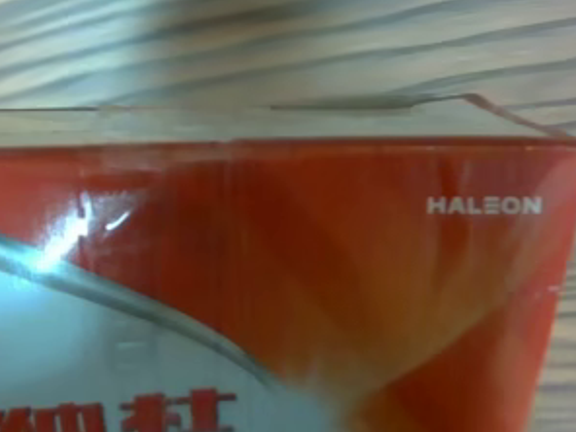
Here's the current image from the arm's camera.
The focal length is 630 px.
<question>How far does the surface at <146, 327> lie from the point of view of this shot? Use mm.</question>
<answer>Roughly 57 mm from the viewpoint.</answer>
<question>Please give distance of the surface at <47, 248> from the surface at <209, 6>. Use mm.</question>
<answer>That's roughly 140 mm.</answer>
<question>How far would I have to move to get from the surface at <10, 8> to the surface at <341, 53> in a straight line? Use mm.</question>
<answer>98 mm</answer>
